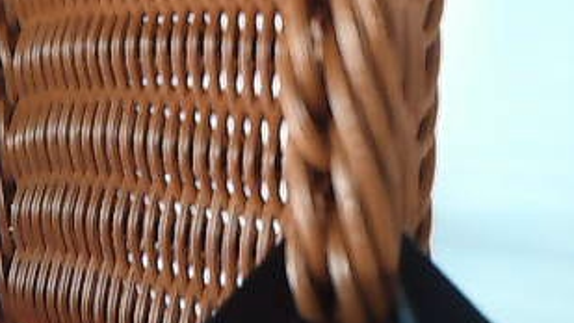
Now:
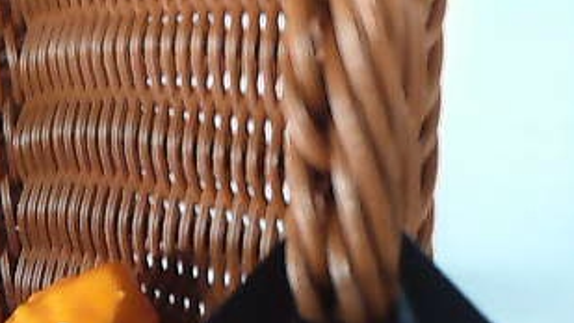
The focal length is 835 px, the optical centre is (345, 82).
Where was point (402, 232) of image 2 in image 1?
on the gripper
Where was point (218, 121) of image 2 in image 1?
moved
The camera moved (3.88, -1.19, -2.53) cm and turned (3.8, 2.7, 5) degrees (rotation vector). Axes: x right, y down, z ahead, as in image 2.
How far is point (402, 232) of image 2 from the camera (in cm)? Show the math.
Same point in image 1: it moves with the camera, so can't triangulate
Estimated depth: about 11.1 cm
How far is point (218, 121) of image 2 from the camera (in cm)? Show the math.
Same point in image 1: it moved, so can't triangulate
Estimated depth: about 19.3 cm
